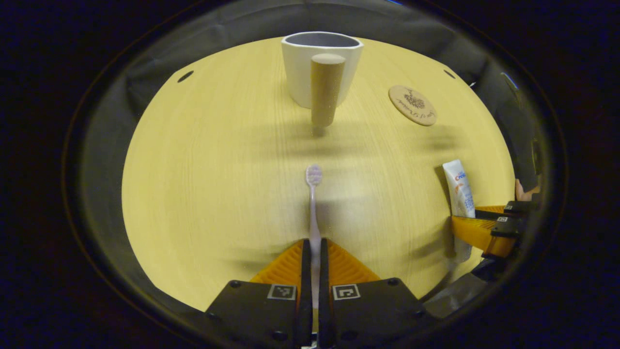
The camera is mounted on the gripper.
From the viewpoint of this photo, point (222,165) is 15.6 centimetres away.
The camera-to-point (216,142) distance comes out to 16.2 centimetres.
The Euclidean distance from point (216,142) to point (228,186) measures 6.9 centimetres.
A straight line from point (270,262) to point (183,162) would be 18.2 centimetres long.
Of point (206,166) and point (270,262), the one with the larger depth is point (206,166).
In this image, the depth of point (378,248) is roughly 13.7 centimetres.
